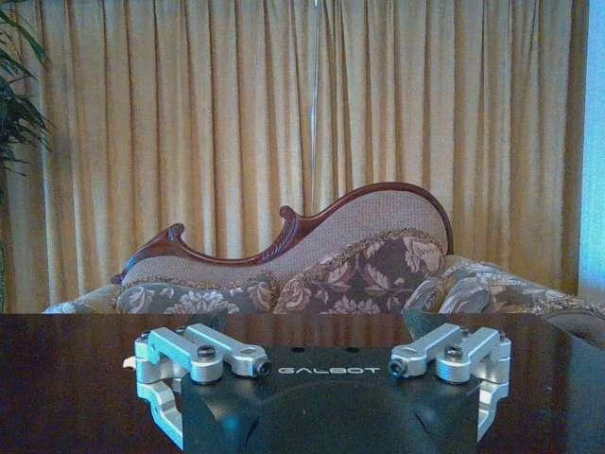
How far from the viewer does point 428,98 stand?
7.543ft

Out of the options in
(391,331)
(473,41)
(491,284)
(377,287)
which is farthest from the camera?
(473,41)

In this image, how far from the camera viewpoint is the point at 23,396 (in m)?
0.405

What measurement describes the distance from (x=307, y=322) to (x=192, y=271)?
130.2 cm

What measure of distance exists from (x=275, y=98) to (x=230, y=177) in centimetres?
56.6

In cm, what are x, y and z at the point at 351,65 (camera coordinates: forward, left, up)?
(229.2, -32.5, 101.6)

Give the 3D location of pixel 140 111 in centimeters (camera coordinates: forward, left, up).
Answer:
(234.0, 100.9, 75.0)

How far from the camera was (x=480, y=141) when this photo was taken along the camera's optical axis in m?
2.312

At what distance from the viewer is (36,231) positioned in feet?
7.894

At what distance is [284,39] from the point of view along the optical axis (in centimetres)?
227.8

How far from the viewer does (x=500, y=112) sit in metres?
2.283

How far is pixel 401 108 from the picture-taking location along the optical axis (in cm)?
231.3

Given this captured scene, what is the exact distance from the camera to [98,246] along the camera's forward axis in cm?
242.6

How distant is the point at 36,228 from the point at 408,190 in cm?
234.6

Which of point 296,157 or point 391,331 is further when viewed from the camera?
point 296,157

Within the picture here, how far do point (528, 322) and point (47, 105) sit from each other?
2.803 m

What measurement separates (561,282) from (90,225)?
9.992ft

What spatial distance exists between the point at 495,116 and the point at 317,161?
114.8cm

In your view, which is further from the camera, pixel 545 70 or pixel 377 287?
pixel 545 70

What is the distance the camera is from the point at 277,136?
231.8cm

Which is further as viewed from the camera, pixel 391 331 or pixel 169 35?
pixel 169 35

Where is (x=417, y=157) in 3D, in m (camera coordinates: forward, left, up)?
(2.331, -0.747, 0.452)

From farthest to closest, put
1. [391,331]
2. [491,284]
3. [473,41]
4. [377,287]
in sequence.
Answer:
[473,41] → [377,287] → [491,284] → [391,331]
